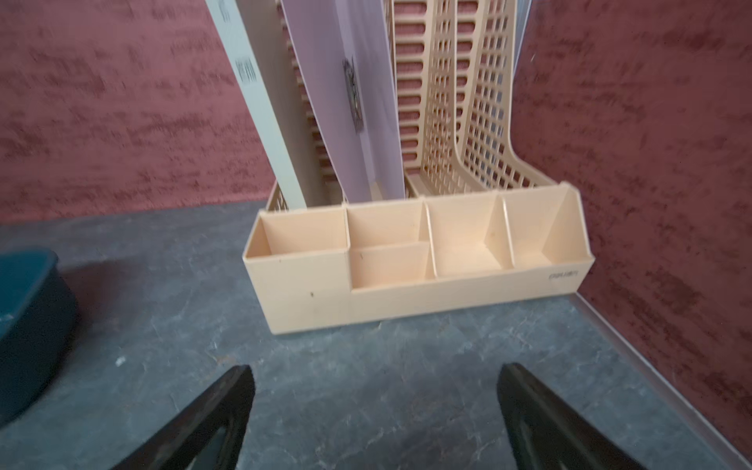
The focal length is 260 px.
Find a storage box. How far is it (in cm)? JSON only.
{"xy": [471, 250], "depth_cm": 30.7}
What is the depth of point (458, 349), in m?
0.247
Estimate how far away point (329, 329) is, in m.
0.267
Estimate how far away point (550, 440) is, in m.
0.073
